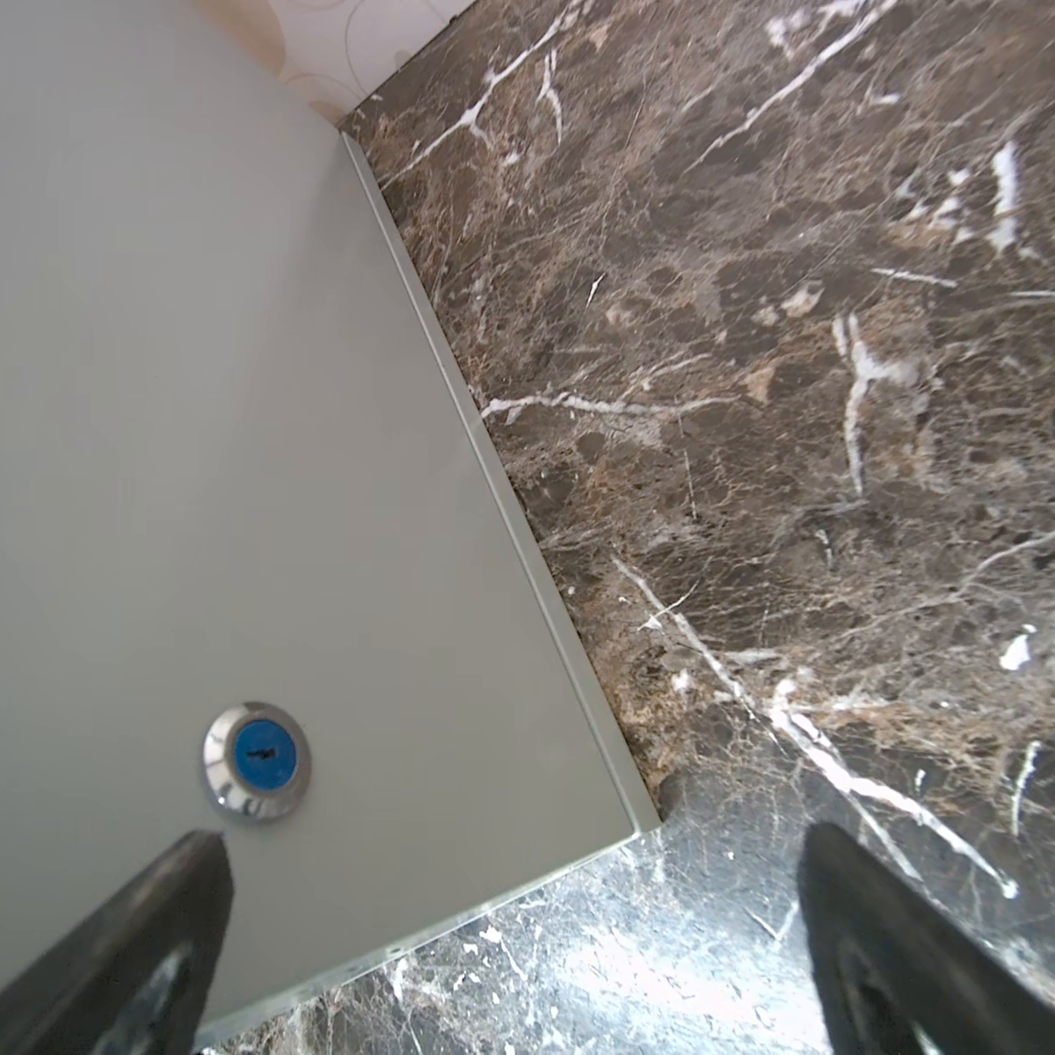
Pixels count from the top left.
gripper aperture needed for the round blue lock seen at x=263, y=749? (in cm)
Something like 1.5 cm.

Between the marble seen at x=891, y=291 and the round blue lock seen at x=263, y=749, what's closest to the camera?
That would be the round blue lock.

